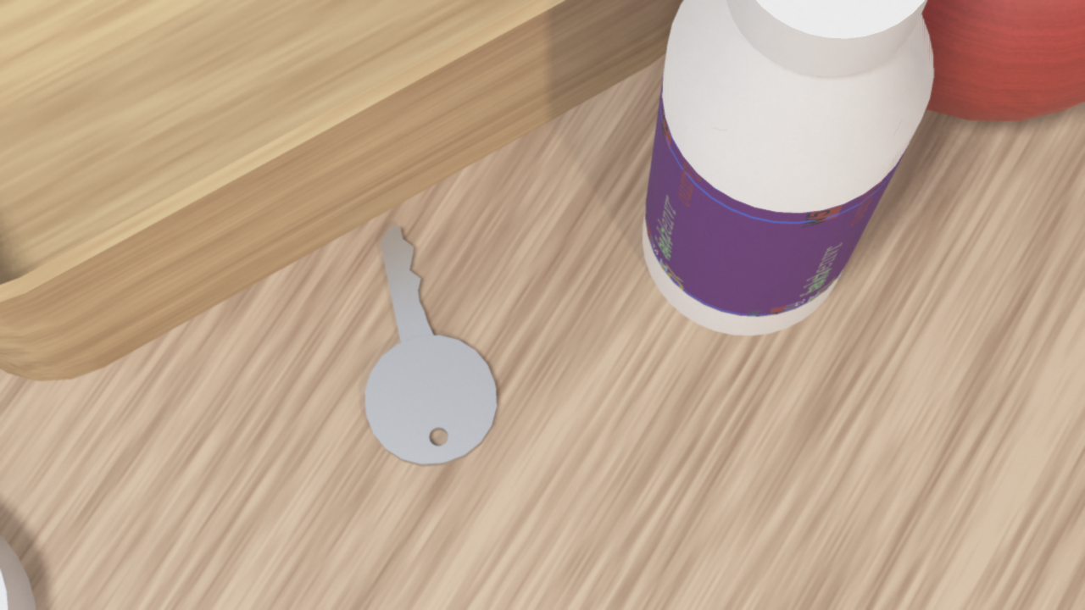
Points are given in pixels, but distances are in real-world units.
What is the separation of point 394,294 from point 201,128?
2.28 inches

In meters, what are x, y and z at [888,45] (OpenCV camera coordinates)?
(0.050, -0.038, 0.248)

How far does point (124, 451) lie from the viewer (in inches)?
14.14

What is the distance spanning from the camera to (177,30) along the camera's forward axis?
1.257 feet

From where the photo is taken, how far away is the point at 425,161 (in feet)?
1.183

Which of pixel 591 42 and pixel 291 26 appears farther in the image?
pixel 291 26

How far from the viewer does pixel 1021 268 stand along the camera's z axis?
36.8 centimetres

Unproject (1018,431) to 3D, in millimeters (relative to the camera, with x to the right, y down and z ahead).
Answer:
(100, 27, 358)

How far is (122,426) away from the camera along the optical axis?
14.20 inches

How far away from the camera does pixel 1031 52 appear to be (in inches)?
12.74

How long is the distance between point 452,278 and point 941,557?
0.118 m

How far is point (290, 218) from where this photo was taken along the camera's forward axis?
1.141 ft

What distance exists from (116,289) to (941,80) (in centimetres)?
16.6

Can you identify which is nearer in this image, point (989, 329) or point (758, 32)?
point (758, 32)

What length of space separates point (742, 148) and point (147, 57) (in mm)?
164

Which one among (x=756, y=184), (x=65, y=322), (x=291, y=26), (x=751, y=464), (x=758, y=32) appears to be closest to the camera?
(x=758, y=32)

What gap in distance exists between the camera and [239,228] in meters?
0.338
